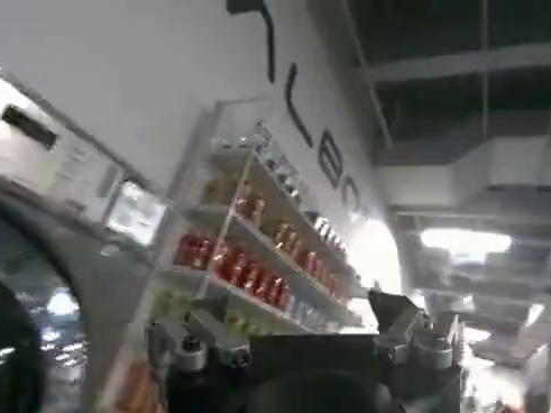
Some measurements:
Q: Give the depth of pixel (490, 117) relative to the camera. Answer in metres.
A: 4.547 metres
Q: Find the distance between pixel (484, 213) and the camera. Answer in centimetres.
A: 546.5 centimetres
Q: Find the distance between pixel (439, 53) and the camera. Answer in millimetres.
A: 3438 millimetres
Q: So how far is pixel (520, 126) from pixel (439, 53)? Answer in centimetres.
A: 167.6 centimetres
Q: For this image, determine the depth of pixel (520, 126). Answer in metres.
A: 4.294 metres
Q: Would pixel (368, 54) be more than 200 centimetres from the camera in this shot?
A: Yep
